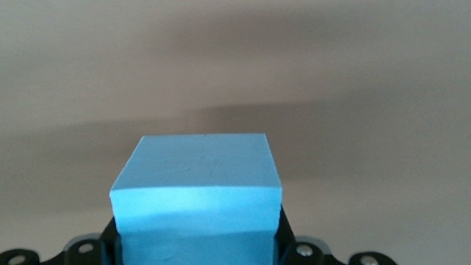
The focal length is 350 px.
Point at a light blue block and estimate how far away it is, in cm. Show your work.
Pixel: (196, 198)
Edge pixels: (115, 219), (278, 219)
Apparent size = 278 − 115 = 163 px
True size ≈ 5.8 cm
Depth = focal length × true size ÷ apparent size = 350 × 5.8 ÷ 163 = 12.5 cm
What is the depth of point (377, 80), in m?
0.259
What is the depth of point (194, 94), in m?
0.246
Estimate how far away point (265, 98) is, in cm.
25.3
